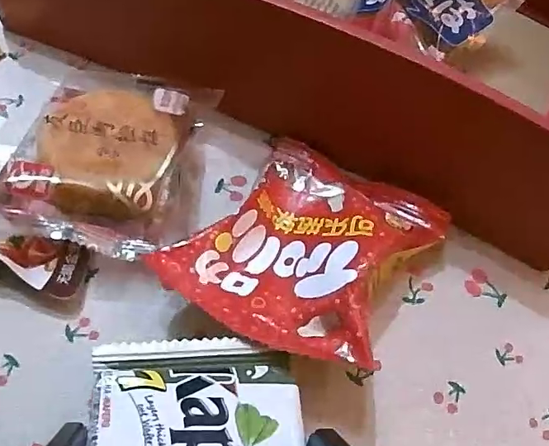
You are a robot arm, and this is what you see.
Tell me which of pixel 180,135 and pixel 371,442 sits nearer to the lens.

pixel 371,442

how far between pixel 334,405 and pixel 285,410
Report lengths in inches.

2.3

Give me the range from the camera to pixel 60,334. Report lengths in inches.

7.9

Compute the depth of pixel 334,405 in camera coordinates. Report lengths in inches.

7.8

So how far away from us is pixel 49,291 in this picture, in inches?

8.0

